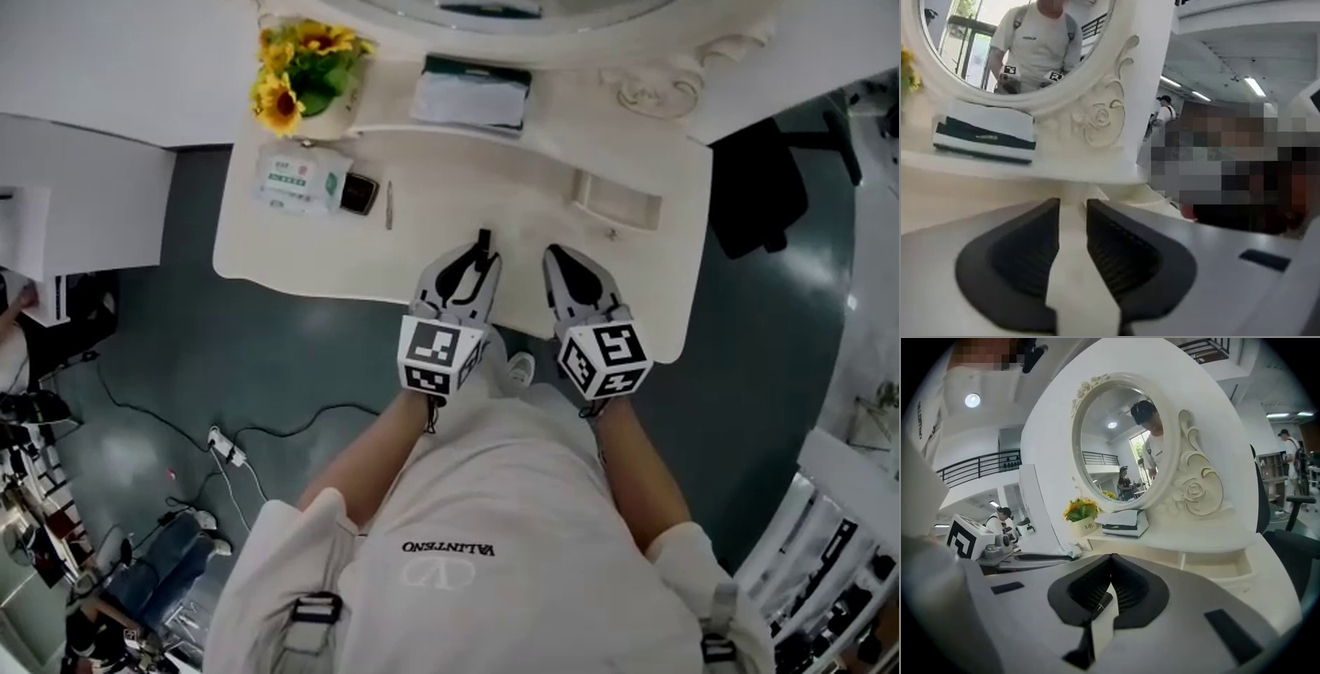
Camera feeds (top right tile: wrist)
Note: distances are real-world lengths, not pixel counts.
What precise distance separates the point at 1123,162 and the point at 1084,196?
0.153 metres

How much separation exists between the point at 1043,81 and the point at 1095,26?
19.1 centimetres

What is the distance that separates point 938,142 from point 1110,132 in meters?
0.374

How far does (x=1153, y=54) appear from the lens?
18.81 inches

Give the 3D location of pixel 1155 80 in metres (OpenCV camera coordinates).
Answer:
(0.154, -0.271, 0.527)

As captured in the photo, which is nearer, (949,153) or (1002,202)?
(949,153)

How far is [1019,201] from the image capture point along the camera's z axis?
320 mm

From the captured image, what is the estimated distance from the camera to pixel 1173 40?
2.590 m

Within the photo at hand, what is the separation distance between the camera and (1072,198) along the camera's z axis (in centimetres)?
38.3

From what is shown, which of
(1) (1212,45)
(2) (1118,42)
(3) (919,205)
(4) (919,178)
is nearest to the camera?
(3) (919,205)

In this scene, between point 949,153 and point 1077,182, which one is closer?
point 949,153

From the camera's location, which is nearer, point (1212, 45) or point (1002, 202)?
point (1002, 202)

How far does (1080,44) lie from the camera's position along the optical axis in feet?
1.084

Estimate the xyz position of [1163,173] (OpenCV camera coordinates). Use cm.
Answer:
(4.1, 0.5, 14.5)

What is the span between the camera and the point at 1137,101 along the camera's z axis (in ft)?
1.702

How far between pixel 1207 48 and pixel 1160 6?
345.5cm

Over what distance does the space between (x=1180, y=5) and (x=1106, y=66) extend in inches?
118.28

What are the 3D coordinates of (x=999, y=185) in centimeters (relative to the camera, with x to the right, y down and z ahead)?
(-22.9, 4.7, 33.4)

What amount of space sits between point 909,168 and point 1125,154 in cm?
57.2

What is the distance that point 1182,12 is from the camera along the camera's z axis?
200.6 cm

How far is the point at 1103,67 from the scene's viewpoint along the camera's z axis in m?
0.354

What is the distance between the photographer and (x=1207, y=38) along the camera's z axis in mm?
2168

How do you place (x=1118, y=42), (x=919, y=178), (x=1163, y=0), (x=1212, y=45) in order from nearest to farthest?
(x=919, y=178)
(x=1118, y=42)
(x=1163, y=0)
(x=1212, y=45)
